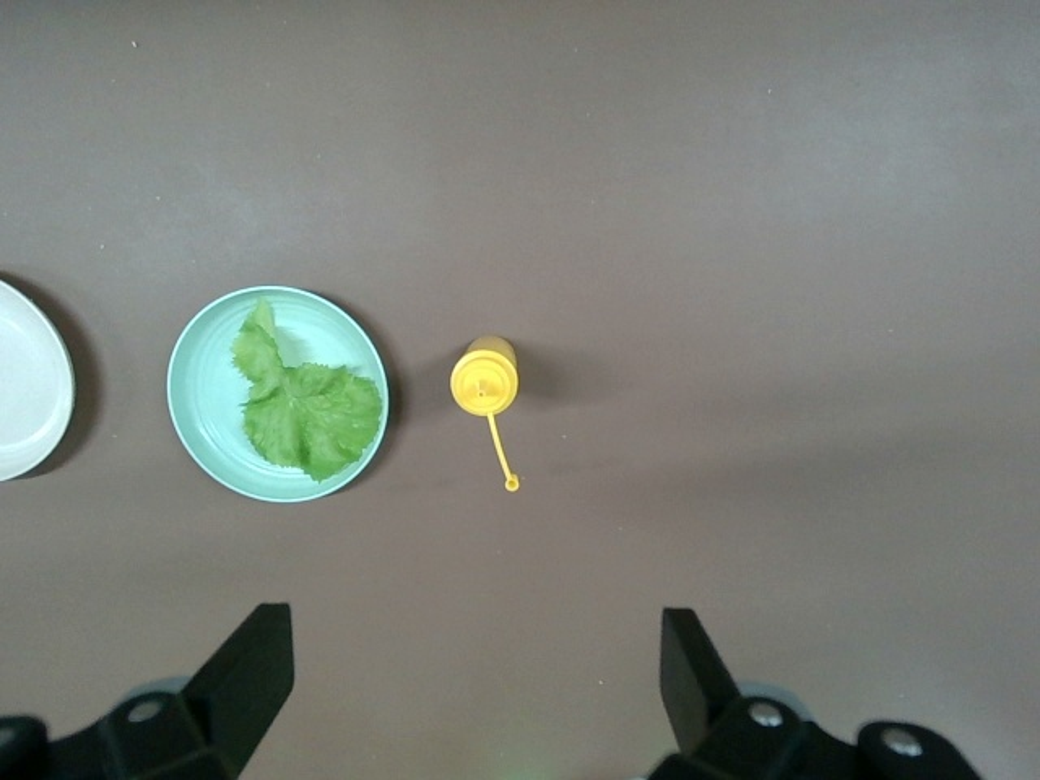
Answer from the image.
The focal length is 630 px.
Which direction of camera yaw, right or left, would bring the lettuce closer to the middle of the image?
left
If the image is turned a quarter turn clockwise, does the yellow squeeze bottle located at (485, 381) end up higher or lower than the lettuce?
lower
